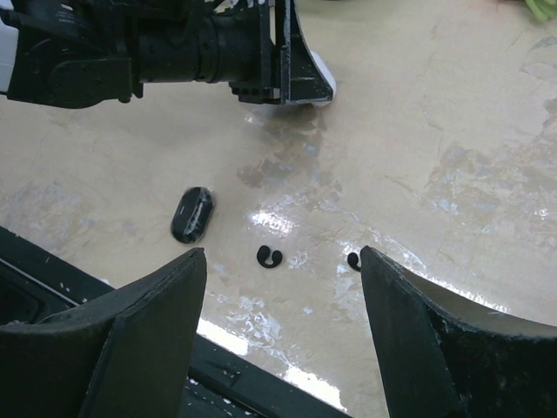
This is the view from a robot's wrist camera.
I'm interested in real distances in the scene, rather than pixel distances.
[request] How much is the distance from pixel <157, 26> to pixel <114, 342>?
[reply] Roughly 26.5 cm.
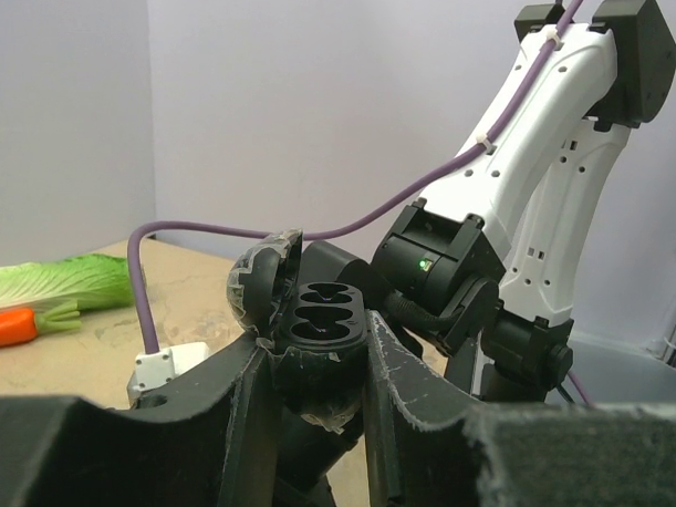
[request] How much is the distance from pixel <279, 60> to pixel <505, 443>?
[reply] Roughly 84.4 cm.
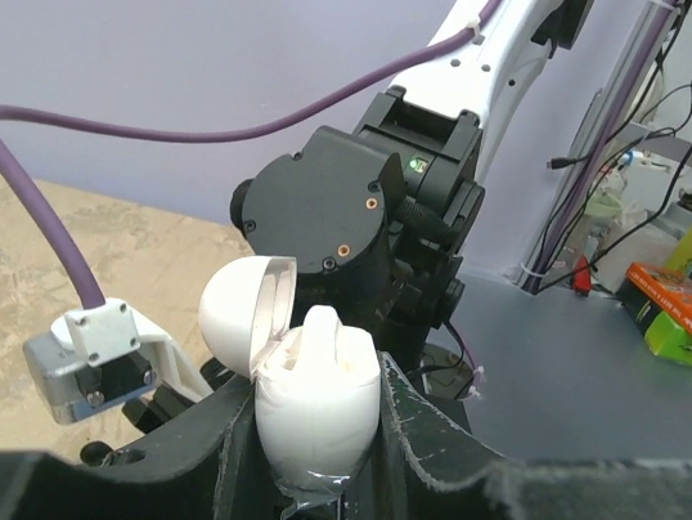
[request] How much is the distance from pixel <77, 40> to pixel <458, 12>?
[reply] Roughly 56.3 cm.
